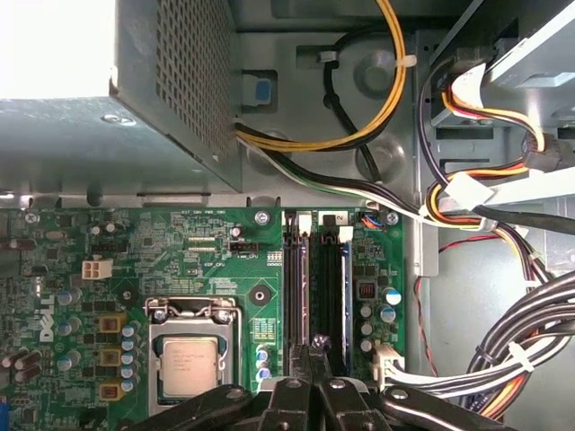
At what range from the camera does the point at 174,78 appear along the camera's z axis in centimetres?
9.2

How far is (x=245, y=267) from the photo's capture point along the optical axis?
19.9cm

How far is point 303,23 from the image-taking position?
0.679 ft

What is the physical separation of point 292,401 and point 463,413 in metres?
0.044

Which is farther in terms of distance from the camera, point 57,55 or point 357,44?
point 357,44

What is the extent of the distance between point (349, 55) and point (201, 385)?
8.16 inches

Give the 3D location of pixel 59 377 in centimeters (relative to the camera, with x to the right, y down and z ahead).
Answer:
(-12.7, 8.8, 19.7)

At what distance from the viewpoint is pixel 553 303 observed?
140 millimetres

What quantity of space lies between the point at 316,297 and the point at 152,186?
10.3 cm

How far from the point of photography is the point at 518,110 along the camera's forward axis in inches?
6.80

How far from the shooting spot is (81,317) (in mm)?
199

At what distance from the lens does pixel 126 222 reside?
202 millimetres

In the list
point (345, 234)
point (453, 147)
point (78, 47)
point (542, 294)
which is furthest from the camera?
point (453, 147)

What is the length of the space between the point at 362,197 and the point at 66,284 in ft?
0.571

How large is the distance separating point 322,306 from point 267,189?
7.4 cm

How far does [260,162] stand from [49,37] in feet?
0.500

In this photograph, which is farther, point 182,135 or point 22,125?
point 182,135

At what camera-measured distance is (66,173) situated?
0.465 ft

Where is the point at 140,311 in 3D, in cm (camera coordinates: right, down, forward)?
(-8.1, 5.1, 19.8)

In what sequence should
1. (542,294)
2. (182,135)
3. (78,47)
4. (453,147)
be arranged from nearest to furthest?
(78,47)
(182,135)
(542,294)
(453,147)

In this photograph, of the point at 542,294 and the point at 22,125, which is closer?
the point at 22,125

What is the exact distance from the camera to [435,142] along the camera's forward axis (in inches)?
8.06

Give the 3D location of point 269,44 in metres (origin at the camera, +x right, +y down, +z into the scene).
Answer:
(-0.010, -0.106, 0.214)
